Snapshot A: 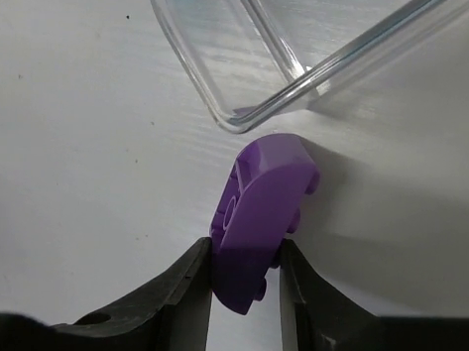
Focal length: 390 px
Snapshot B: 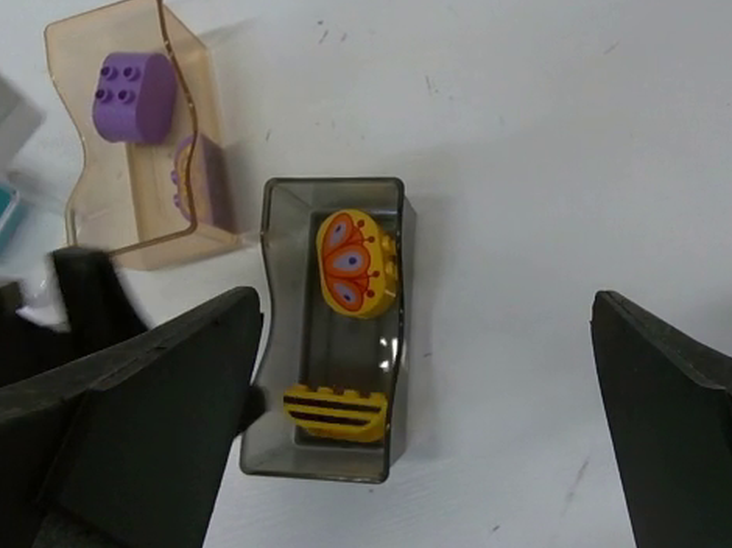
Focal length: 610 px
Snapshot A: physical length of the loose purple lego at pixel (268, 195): 65 mm
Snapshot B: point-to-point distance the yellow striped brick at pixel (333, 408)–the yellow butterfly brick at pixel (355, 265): 82 mm
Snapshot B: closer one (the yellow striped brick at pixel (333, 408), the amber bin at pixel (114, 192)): the yellow striped brick
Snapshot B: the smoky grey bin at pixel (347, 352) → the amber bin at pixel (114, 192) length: 205 mm
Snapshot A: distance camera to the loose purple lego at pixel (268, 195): 125 mm
